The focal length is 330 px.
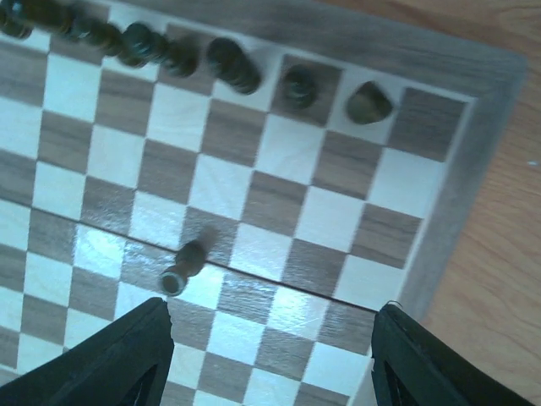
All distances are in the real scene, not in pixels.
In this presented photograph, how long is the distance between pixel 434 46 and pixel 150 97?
143mm

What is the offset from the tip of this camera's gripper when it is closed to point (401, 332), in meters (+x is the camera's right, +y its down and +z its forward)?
(0.028, -0.005, -0.023)

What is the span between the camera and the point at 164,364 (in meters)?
0.088

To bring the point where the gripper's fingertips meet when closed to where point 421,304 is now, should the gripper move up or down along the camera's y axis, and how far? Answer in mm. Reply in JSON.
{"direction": "down", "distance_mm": 22}

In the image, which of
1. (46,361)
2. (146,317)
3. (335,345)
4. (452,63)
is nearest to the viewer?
(146,317)

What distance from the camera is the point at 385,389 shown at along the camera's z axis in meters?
0.081

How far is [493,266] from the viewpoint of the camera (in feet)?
0.650

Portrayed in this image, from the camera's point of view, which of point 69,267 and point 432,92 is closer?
point 432,92

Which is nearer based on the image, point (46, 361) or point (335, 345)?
point (335, 345)

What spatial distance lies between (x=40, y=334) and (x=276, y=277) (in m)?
0.163

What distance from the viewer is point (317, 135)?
16.9 centimetres

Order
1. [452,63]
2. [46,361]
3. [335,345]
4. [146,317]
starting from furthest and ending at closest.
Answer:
[46,361] → [335,345] → [452,63] → [146,317]

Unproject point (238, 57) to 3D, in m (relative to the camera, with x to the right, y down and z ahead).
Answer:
(-0.012, -0.053, 0.120)

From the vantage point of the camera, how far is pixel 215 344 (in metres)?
0.202

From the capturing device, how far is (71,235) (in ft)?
0.642

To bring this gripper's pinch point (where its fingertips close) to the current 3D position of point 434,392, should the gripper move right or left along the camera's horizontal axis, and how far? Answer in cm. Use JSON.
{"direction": "right", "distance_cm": 2.8}

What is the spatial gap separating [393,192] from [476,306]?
102 mm

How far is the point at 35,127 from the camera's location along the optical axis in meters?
0.184

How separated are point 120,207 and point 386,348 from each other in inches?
6.31

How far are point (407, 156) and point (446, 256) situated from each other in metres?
0.058

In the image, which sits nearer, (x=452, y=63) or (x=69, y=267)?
(x=452, y=63)

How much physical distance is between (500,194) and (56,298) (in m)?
0.276

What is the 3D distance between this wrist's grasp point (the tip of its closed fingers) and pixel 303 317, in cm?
10.2

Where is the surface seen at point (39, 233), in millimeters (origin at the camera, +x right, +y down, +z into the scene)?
(-140, 18, 198)

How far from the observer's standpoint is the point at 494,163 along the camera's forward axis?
0.186 metres

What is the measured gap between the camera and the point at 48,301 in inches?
8.20

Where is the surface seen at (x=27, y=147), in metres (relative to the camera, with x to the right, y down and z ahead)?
(-0.139, -0.031, 0.187)
